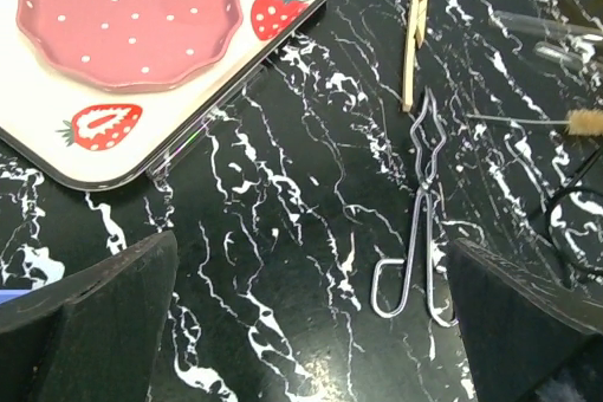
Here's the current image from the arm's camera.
Where should a highlight box go to cover the wooden peg, left or right?
=> right
Suppose the gripper picks items starting from the bottom of the frame and working up. Which of the wooden peg or the tong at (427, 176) does it pick second?
=> the wooden peg
Which way should I slide the picture under the crop box to centre the wooden peg, left or right?
=> left
